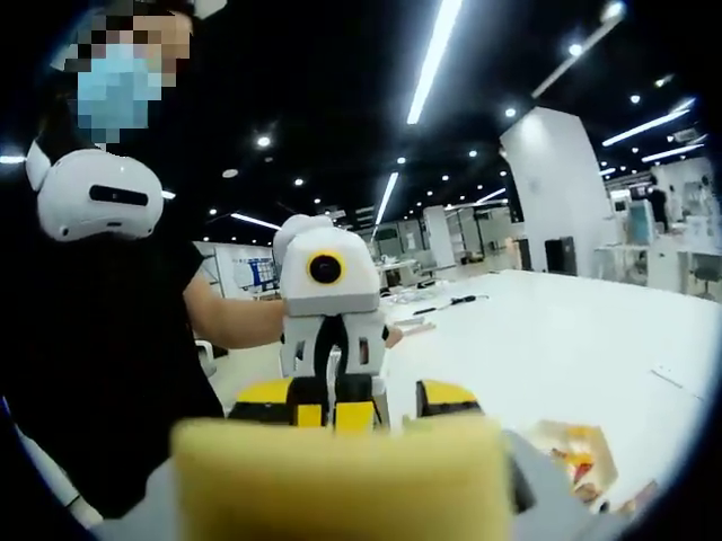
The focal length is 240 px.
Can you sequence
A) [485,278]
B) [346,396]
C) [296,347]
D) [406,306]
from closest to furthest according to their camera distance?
[346,396] → [296,347] → [406,306] → [485,278]

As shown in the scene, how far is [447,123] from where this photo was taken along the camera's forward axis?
8.246 ft

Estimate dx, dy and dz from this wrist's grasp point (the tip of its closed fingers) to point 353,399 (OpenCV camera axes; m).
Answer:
(-0.013, 0.018, 0.003)

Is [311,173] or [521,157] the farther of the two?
[311,173]

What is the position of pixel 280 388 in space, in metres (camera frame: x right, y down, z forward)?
(-0.034, 0.050, 0.095)

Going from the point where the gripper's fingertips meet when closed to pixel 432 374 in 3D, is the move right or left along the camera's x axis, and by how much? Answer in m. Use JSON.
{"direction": "right", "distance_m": 0.187}

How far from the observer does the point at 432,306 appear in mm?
1185

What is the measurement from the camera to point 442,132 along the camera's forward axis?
2.738 meters

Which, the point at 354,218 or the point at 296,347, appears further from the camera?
the point at 354,218

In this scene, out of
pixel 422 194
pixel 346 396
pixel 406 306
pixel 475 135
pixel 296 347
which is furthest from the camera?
pixel 422 194

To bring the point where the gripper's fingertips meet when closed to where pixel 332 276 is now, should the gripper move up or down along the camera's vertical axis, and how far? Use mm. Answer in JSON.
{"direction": "up", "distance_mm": 56}

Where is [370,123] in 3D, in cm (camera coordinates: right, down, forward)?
(18.1, -192.0, 249.7)

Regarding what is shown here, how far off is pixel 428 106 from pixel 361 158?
140.1cm

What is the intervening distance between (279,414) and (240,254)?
5.608 m

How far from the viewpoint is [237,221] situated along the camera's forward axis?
435.9cm

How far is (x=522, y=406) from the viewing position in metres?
0.320

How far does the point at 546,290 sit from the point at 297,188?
4021 mm

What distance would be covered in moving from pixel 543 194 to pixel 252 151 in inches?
151.54

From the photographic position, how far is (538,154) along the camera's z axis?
79.80 inches

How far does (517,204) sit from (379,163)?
2292 millimetres

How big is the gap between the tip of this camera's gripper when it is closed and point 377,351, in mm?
34

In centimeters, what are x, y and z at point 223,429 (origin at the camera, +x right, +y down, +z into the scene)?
(-4.0, 4.6, 5.3)

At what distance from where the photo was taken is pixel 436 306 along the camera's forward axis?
3.843 ft

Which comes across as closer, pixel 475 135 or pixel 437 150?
pixel 475 135

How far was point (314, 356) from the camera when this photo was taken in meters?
0.168

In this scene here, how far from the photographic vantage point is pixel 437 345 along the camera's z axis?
2.403 ft

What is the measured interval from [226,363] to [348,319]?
10.372 ft
